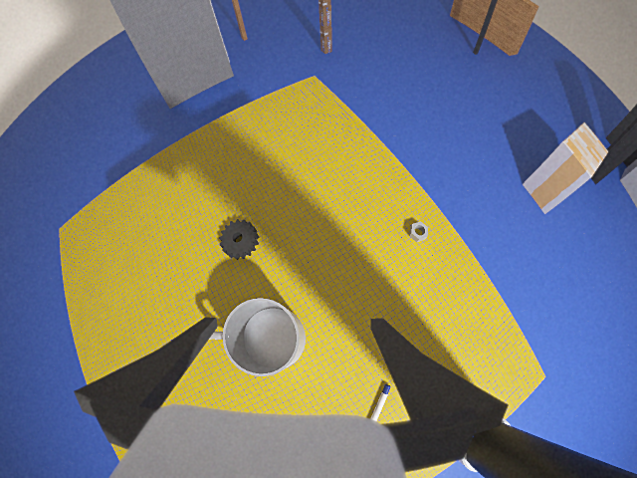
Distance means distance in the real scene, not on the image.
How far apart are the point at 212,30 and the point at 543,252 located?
224.0cm

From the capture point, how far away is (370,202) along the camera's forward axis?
430 mm

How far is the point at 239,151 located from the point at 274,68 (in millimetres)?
1553

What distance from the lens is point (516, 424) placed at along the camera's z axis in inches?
32.49

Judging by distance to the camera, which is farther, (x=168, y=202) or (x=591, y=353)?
(x=591, y=353)

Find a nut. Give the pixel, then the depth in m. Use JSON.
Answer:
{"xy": [421, 228], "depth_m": 0.404}

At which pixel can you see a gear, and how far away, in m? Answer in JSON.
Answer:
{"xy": [243, 244], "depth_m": 0.397}

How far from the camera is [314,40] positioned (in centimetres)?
177.2

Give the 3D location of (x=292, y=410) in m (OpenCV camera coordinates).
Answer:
(-0.036, 0.232, 0.326)

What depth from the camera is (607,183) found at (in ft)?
4.060

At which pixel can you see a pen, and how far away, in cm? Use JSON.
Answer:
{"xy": [380, 402], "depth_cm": 31.7}

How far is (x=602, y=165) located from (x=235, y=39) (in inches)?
117.09

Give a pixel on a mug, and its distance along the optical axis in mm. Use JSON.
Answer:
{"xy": [262, 337], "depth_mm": 360}

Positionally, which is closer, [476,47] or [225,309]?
[225,309]

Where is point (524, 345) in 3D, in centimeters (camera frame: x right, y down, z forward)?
(32.4, 16.7, 33.3)

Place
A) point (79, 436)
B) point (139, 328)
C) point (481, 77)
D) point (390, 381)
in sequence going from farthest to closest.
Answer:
point (481, 77) > point (79, 436) > point (139, 328) > point (390, 381)

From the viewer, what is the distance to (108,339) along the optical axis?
364 millimetres

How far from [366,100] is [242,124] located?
1.224m

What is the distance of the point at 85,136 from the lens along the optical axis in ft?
5.235

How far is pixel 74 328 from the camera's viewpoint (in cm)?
37.0

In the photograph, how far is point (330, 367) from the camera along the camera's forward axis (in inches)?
13.60
